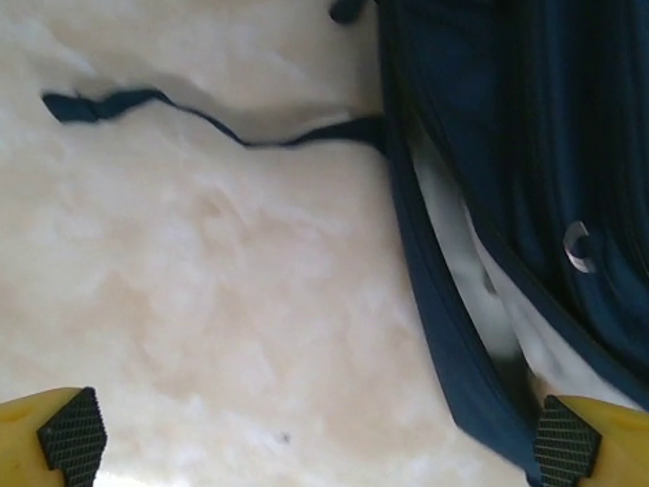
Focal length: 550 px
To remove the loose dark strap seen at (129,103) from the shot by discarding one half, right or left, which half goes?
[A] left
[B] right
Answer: A
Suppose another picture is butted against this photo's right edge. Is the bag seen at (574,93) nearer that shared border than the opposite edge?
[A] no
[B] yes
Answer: B
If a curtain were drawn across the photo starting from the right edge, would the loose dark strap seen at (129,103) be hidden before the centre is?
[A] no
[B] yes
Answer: A
